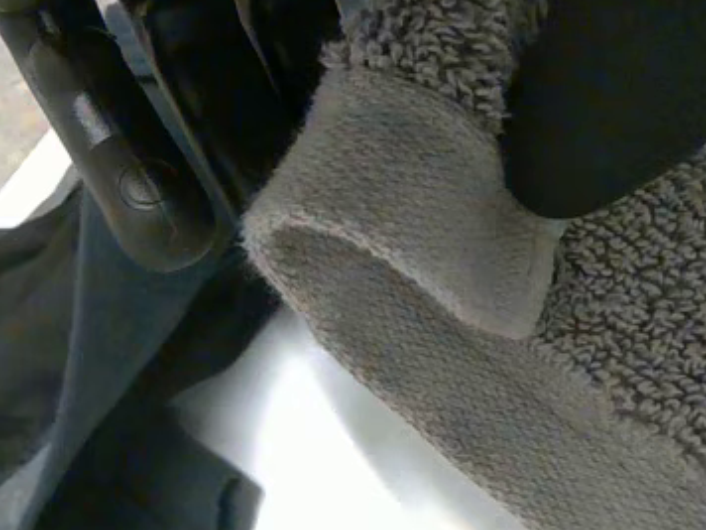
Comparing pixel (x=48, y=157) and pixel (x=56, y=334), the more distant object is pixel (x=48, y=157).
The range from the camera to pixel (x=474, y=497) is 6.9 inches.
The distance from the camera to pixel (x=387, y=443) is 7.9 inches.
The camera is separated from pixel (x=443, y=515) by 7.0 inches.
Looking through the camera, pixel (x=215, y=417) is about 9.8 inches away.
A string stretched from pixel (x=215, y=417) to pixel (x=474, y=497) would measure 4.0 inches.
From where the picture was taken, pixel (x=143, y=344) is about 7.9 inches away.
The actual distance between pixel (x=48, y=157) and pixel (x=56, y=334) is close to 16.5 inches.
